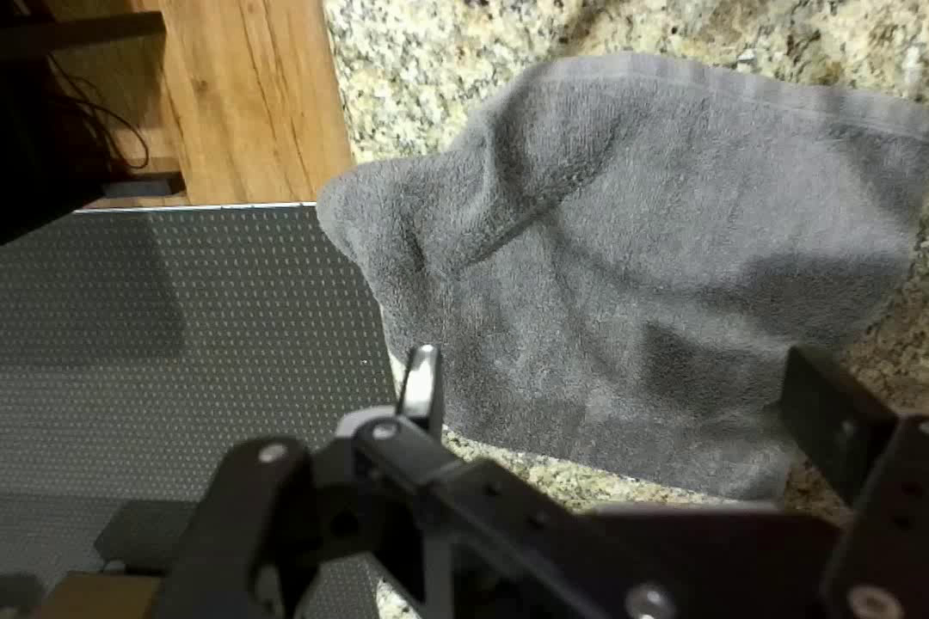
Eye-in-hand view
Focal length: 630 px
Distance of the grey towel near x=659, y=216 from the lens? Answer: 372 millimeters
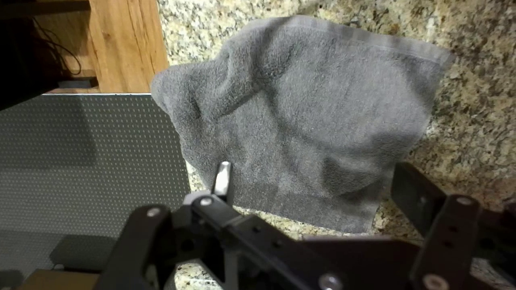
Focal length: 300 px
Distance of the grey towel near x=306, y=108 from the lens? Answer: 374 millimeters
